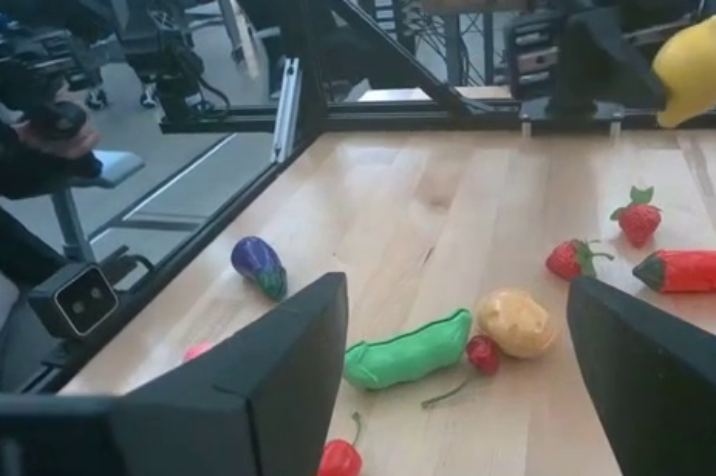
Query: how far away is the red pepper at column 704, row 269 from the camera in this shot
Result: 35.4cm.
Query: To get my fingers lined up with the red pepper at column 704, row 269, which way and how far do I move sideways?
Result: 20.1cm right.
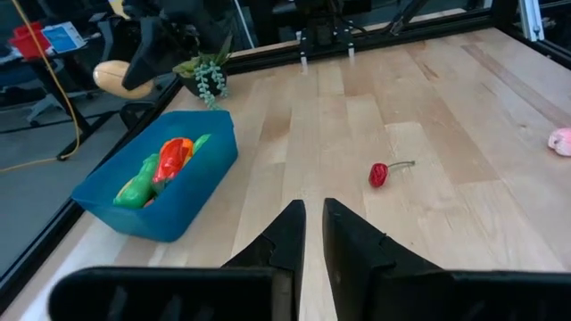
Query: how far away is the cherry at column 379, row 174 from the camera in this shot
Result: 31.9cm.
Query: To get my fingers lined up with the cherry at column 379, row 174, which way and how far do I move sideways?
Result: 9.0cm right.
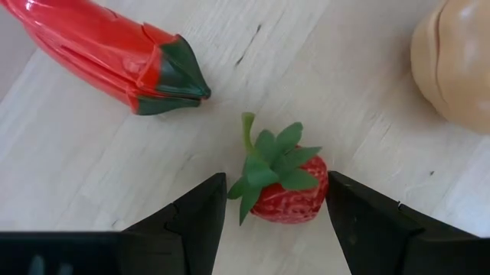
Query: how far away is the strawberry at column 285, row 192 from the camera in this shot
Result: 8.3cm.
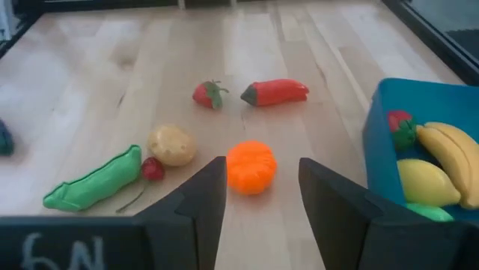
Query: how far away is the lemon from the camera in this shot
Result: 20.3cm.
